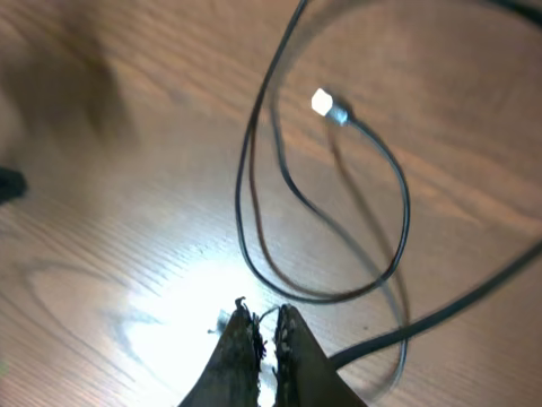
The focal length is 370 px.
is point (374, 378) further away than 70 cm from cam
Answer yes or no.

No

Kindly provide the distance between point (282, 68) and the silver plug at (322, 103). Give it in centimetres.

4.5

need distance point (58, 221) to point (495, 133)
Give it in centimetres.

39.7

